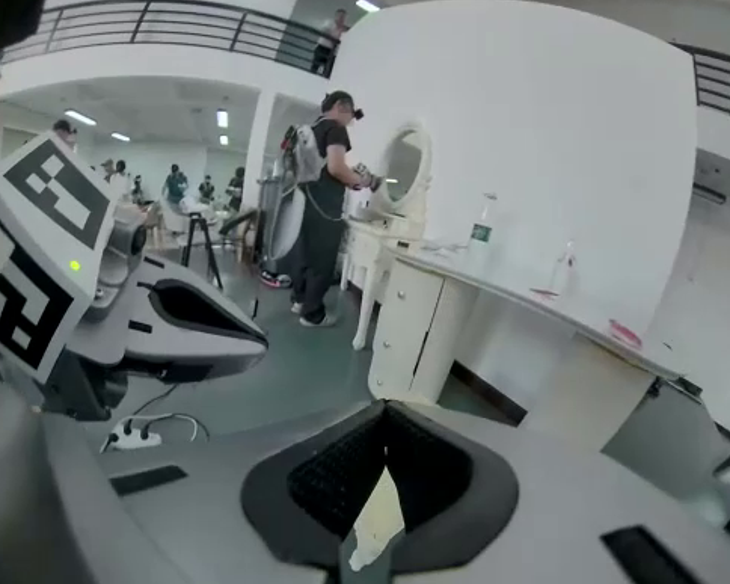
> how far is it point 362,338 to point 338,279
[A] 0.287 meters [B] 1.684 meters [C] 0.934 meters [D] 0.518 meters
[C] 0.934 meters
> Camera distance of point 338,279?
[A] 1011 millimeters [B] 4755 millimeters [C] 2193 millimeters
[C] 2193 millimeters
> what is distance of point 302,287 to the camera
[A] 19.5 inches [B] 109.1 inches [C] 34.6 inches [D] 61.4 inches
[D] 61.4 inches
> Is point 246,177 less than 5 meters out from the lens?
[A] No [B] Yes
[B] Yes
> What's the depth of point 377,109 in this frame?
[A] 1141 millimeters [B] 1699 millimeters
[B] 1699 millimeters
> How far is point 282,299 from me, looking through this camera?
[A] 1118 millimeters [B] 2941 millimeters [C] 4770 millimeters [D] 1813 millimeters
[D] 1813 millimeters
